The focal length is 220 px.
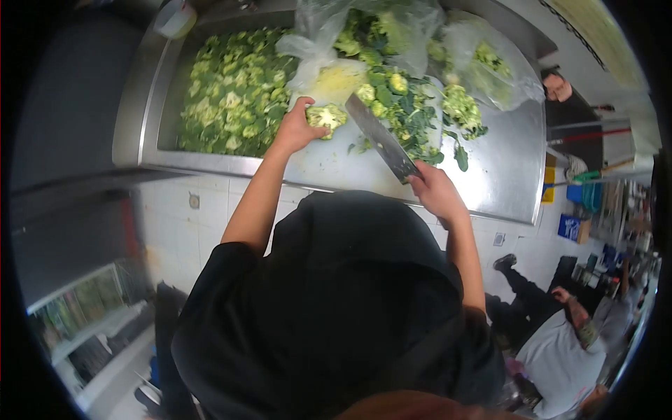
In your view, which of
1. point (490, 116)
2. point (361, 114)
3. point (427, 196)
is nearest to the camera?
point (427, 196)

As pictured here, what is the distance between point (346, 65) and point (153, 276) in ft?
8.502

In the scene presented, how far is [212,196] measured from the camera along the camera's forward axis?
1.383 metres

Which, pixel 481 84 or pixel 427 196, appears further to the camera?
pixel 481 84

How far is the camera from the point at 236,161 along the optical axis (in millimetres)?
539

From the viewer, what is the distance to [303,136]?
1.344 feet

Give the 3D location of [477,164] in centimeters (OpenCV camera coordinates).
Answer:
(39.7, -10.9, 52.1)

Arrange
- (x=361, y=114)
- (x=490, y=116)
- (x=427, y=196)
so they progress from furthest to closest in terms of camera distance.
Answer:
(x=490, y=116) > (x=361, y=114) > (x=427, y=196)

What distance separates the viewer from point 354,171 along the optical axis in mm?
514

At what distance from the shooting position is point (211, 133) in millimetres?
629

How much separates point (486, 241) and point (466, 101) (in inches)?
55.22

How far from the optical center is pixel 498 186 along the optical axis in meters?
0.528

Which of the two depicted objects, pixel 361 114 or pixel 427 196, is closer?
pixel 427 196

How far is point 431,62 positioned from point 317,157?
0.422 meters

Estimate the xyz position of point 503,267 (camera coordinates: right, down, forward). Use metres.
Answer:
(1.338, 0.531, 1.315)

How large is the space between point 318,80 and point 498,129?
544 mm

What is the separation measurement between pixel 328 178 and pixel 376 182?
0.381 ft

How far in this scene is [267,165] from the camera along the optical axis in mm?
387

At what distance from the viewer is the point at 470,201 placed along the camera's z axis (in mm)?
538

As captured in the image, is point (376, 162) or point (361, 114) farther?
point (376, 162)

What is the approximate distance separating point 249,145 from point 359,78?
0.401 metres

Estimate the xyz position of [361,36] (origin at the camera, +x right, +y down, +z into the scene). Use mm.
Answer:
(61, -450, 452)

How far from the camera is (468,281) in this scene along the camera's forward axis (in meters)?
0.320
